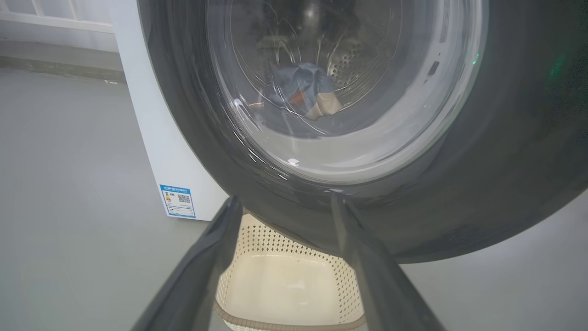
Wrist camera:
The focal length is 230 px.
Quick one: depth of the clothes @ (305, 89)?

roughly 43 cm

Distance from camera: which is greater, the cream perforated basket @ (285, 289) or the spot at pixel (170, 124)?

the cream perforated basket @ (285, 289)

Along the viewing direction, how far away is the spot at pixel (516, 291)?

roughly 53 cm

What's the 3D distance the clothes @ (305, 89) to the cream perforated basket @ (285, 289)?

roughly 42 cm

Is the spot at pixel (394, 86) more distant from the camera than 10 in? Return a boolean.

true

